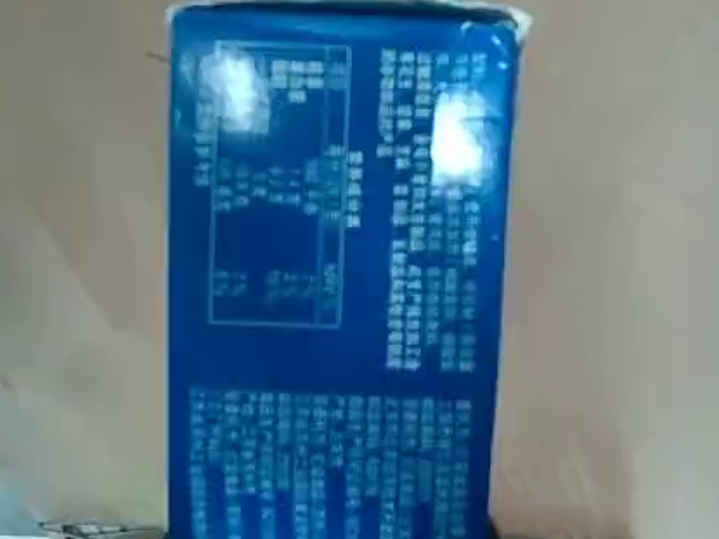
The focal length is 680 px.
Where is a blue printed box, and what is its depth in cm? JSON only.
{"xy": [342, 125], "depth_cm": 9.6}
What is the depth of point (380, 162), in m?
0.10
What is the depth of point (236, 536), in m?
0.10
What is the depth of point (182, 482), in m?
0.10
